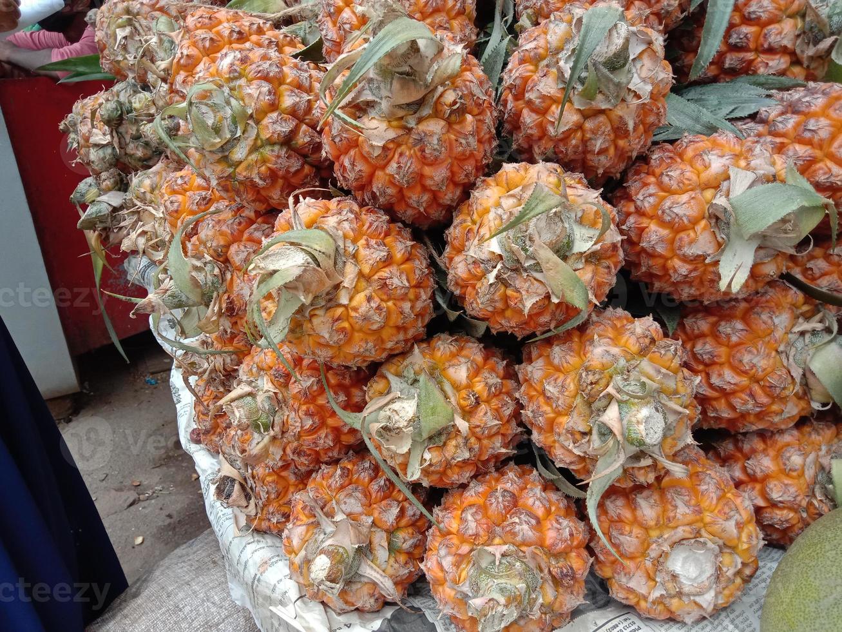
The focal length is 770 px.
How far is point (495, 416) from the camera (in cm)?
51.7
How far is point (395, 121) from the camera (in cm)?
49.4
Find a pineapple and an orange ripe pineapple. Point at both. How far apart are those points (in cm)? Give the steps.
Pineapple: pixel (705, 219), depth: about 51.2 cm
Orange ripe pineapple: pixel (413, 131), depth: about 49.2 cm
Difference in the image plane: about 20.1 cm
Depth difference = 51.2 - 49.2 = 2.0 cm
Straight-line distance = sqrt(difference in the image plane^2 + depth difference^2) = sqrt(20.1^2 + 2.0^2) = 20.2 cm
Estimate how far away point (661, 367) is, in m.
0.493
